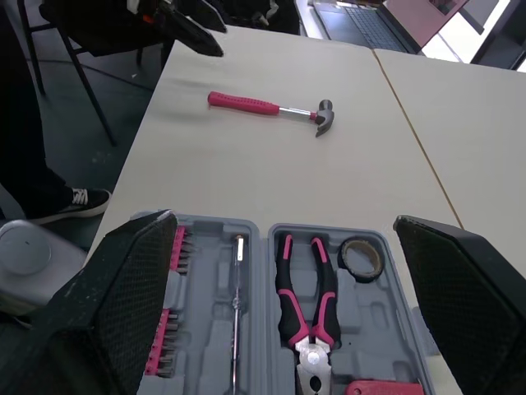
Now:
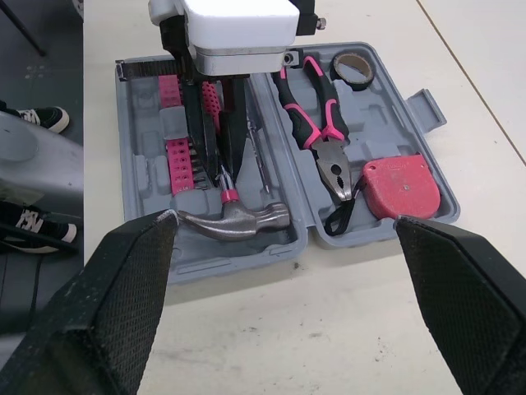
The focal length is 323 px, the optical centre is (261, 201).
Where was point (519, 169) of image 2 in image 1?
out of view
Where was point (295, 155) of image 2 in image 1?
[274, 355]
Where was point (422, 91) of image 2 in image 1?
hidden
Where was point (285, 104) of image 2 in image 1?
[280, 288]
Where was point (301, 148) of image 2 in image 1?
[283, 346]
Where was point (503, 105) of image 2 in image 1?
out of view
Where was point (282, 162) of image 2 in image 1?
[256, 363]
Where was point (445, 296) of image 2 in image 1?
on the gripper
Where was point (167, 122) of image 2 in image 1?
hidden
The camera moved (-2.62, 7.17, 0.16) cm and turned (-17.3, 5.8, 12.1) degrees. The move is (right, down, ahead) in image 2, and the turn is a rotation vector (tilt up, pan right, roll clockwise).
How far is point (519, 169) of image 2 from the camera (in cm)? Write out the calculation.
In image 1: out of view, so can't triangulate
Depth by eye ≈ 30.4 cm
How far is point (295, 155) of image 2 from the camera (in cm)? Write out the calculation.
In image 1: (274, 355)
Lens distortion: small
Corrected for the turn = (274, 355) rotated by (17.3, -5.8, -12.1) degrees = (261, 246)
Disparity in y = 246 - 155 = 91 px
Pixels from centre = 246 - 201 = 45 px
Depth = (focal length * move down - pixels from centre * move ahead) / disparity = (323 * 7.17 - 45 * 0.16) / 91 = (2315.91 - 7.2) / 91 = 2308.71 / 91 = 25.4 cm
